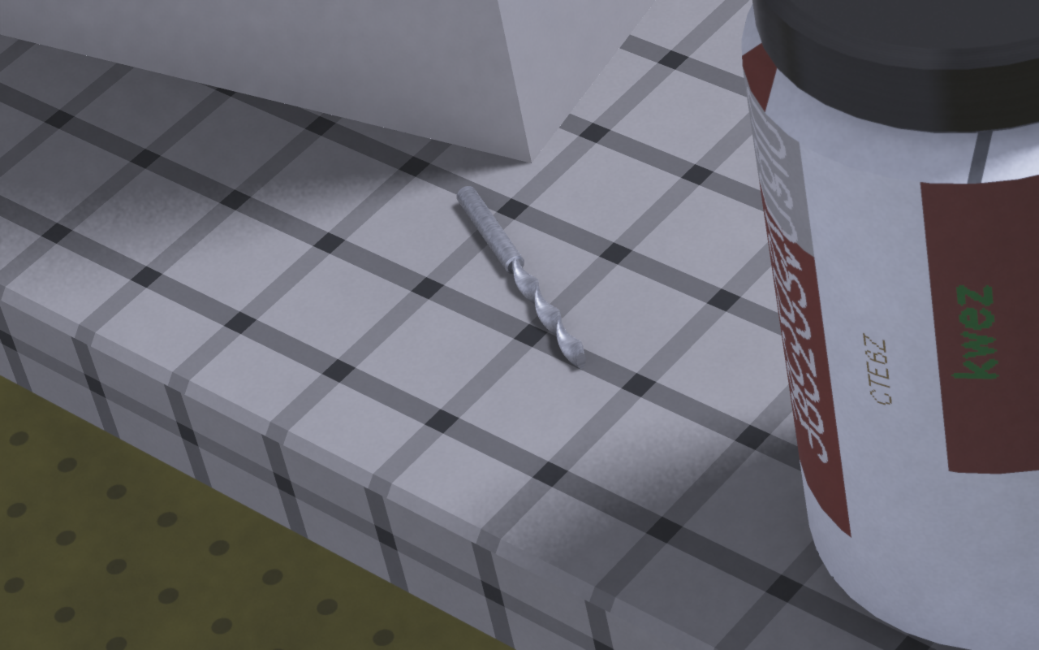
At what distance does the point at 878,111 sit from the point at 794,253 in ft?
0.128

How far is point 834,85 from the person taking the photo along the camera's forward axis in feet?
1.429

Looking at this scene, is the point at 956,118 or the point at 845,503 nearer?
the point at 956,118

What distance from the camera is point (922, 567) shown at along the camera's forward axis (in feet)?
1.618

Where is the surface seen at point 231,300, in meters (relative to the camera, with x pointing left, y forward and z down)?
(0.055, 0.601, -0.005)

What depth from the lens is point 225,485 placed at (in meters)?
0.601

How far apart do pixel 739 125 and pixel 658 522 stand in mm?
104

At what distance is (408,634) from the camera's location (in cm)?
174.2

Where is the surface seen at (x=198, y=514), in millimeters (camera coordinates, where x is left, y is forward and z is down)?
(187, 1836, 110)

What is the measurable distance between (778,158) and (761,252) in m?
0.133

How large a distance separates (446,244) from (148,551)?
1.244 meters

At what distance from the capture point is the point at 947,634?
50.2 cm

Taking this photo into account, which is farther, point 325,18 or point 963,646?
point 325,18

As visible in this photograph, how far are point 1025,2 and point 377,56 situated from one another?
213 mm

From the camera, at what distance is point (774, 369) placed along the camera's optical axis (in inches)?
22.20

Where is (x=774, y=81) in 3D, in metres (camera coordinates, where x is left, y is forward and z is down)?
(-0.037, 0.452, -0.035)

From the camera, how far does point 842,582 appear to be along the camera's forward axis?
51.5 centimetres

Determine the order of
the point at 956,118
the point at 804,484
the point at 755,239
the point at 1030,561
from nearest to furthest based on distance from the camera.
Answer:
the point at 956,118
the point at 1030,561
the point at 804,484
the point at 755,239

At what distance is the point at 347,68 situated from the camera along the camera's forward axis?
625mm

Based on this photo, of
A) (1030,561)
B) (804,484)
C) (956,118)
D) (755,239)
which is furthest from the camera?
(755,239)

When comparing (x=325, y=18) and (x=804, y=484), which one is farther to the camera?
(x=325, y=18)

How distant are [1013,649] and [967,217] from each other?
0.092 m

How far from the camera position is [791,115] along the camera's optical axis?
0.447 m
